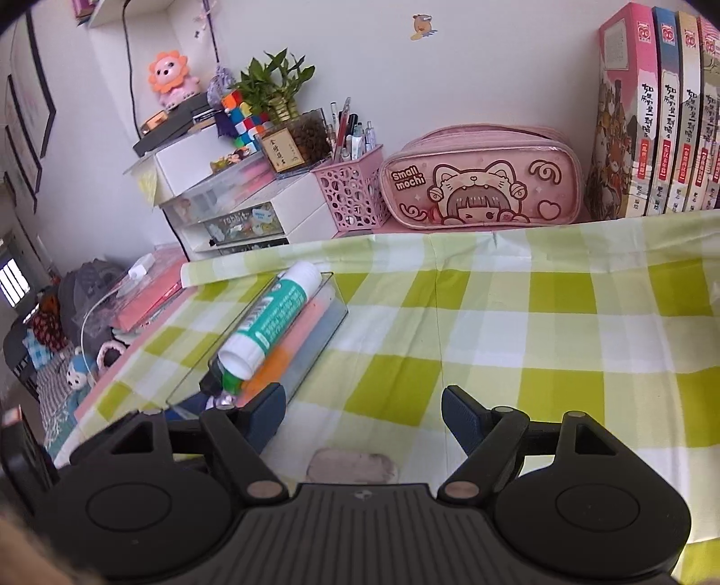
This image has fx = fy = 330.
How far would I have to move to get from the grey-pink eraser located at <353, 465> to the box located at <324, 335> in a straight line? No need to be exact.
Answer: 0.13 metres
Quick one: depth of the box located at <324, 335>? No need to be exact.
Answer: 0.28 metres
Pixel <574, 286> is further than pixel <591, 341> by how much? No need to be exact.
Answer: 0.04 metres
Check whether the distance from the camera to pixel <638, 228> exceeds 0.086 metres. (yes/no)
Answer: yes
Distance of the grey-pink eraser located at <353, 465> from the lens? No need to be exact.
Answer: 0.18 metres
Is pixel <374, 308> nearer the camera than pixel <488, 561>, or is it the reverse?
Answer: pixel <488, 561>
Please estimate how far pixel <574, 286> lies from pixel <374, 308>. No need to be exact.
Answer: 0.18 metres
